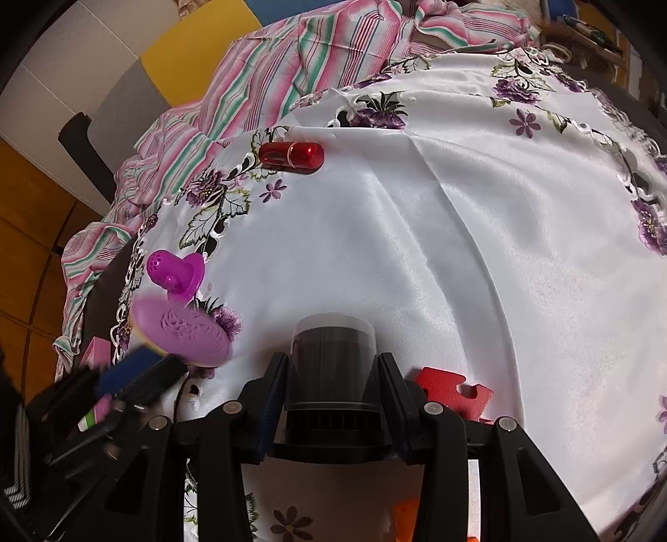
how far away is the surface at (301, 350) from the camera in this shot
4.2 in
Estimate the distance between the camera and the dark canister at (334, 355).
3.9 in
From where the camera is, is the surface at (278, 224) the more distant one compared to the surface at (334, 242)?
yes
